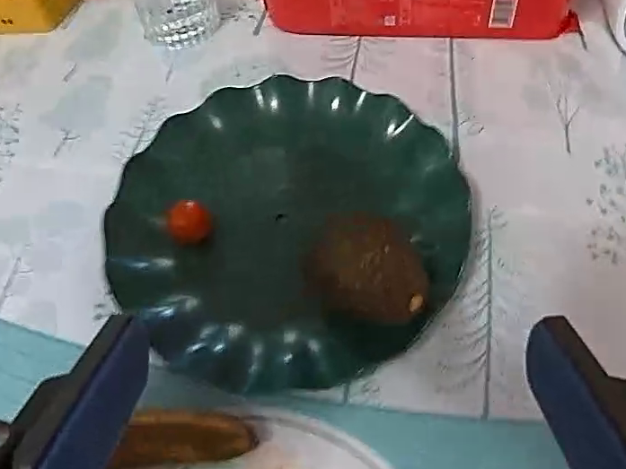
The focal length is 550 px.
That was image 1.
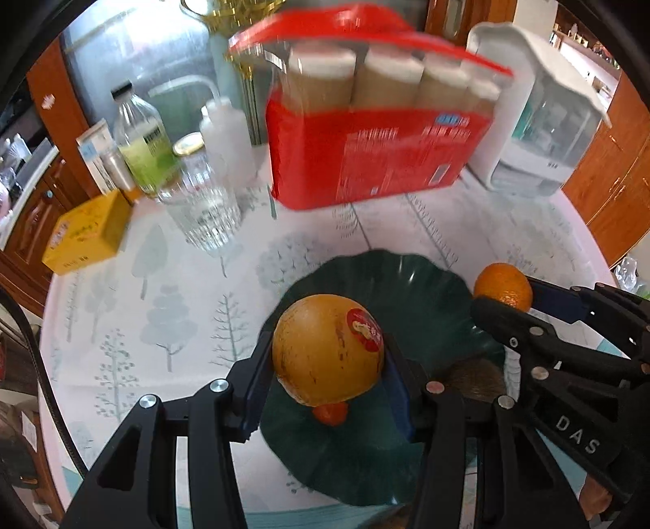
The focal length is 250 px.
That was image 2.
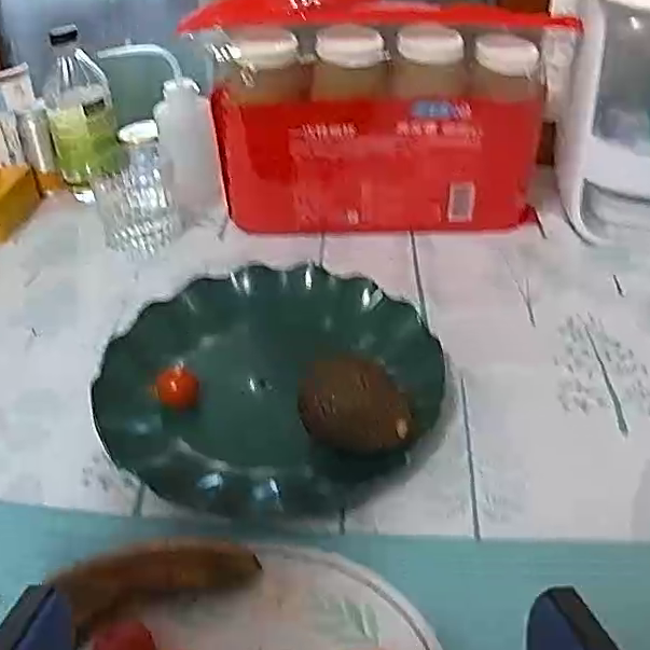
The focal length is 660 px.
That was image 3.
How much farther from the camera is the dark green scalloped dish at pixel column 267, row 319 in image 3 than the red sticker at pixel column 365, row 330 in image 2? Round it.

16 inches.

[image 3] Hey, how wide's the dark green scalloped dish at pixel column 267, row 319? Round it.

About 9 inches.

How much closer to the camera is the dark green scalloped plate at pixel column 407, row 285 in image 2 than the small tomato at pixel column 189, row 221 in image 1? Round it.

4 inches.

